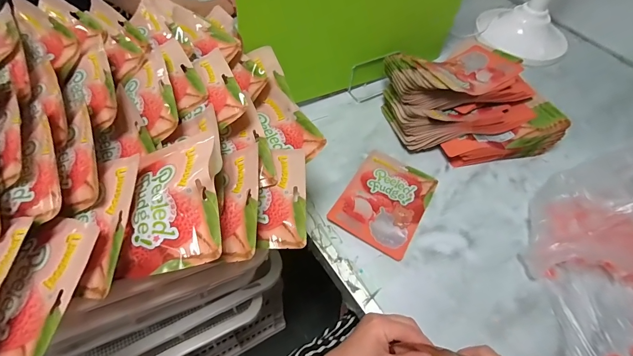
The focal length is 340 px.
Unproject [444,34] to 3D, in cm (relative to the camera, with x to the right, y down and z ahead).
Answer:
(31.4, -35.1, 83.5)

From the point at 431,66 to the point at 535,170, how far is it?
0.324m

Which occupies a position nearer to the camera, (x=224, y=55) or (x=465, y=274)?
(x=224, y=55)

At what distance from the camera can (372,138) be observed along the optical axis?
30.95 inches

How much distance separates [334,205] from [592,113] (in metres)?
0.724

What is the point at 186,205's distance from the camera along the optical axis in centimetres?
36.9

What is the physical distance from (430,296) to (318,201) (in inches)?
10.22

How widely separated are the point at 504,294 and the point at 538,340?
79 mm

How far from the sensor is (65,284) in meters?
0.336

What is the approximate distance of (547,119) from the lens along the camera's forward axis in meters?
0.727

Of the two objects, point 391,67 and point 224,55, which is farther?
point 391,67

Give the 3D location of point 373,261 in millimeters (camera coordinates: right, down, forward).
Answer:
(100, 148, 603)

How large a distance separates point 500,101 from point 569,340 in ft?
1.565

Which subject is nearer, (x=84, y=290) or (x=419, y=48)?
(x=84, y=290)

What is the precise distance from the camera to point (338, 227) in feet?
2.086

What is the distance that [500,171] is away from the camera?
2.431ft

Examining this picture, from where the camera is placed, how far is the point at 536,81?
960mm

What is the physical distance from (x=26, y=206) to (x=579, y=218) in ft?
2.844

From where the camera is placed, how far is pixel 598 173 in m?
0.718

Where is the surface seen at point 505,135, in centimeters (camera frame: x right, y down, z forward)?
(42.3, -9.4, 76.3)

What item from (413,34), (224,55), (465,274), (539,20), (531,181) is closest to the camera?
(224,55)

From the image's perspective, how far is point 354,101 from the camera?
839 mm

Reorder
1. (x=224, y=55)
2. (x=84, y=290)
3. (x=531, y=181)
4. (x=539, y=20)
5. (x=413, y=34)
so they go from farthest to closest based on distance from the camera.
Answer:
(x=539, y=20), (x=413, y=34), (x=531, y=181), (x=224, y=55), (x=84, y=290)
